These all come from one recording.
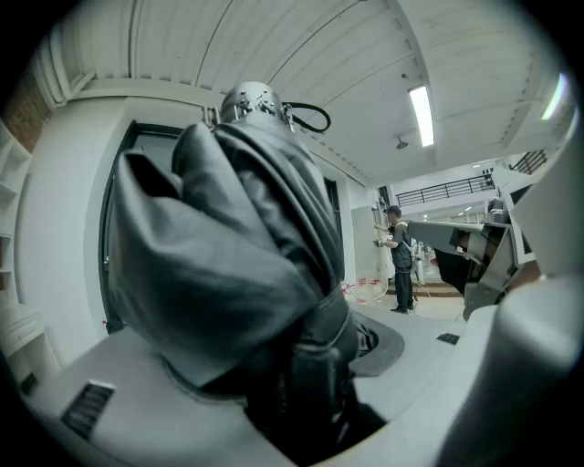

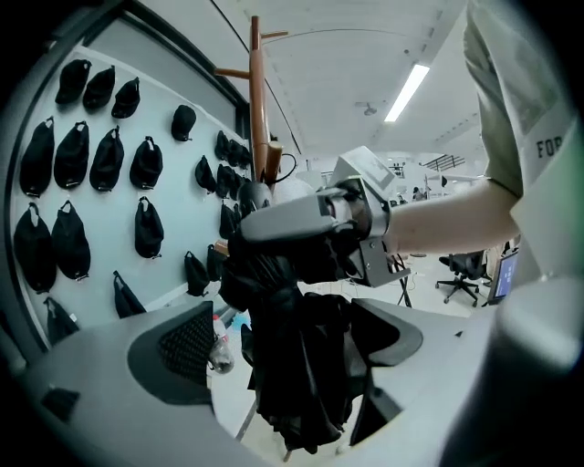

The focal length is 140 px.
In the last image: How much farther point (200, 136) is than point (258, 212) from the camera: 61 cm.
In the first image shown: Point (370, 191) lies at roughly 395 cm from the camera.
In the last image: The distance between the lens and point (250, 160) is 131 cm.
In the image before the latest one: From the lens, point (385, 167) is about 272 cm away.
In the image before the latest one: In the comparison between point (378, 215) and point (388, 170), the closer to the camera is point (378, 215).
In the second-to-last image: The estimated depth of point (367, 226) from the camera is 240 cm.
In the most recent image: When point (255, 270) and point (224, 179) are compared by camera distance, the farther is point (224, 179).
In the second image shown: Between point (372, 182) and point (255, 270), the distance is 15 cm.
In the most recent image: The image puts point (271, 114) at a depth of 155 cm.
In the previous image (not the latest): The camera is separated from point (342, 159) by 255 cm.
